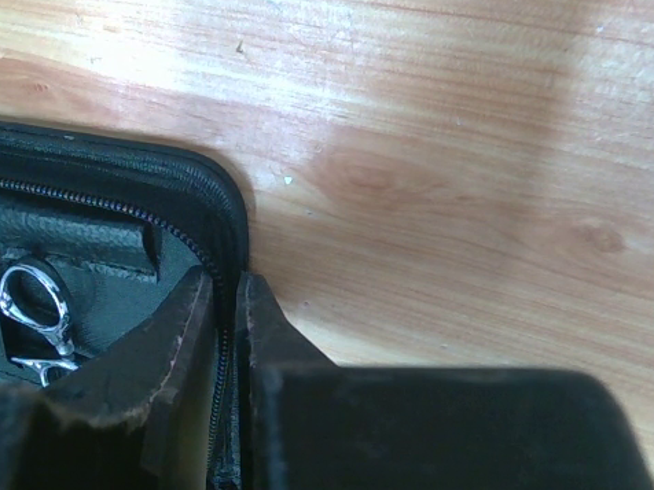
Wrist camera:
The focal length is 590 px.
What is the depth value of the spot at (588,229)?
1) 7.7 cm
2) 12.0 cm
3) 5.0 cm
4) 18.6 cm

2

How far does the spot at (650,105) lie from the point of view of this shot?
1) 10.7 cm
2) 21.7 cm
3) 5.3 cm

1

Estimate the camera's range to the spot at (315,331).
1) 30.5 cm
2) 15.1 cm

2

